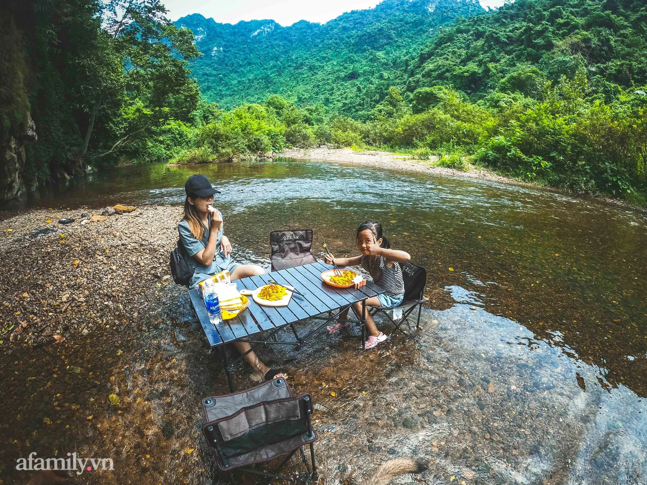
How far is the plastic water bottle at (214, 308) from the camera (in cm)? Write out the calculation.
Opposite edges: (209, 293), (217, 323)
Physical size: about 28.4 cm
Size in pixels = sqrt((217 - 209)^2 + (323 - 293)^2) = 31 px
Focal length: about 340 px
Distance from the camera = focal length * physical size / size in pixels = 340 * 28.4 / 31 = 311.5 cm
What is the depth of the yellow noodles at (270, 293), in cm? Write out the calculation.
Opposite edges: (257, 293), (286, 293)
Physical size: about 30.9 cm
Size in pixels = 286 - 257 = 29 px
Distance from the camera = focal length * physical size / size in pixels = 340 * 30.9 / 29 = 362.3 cm
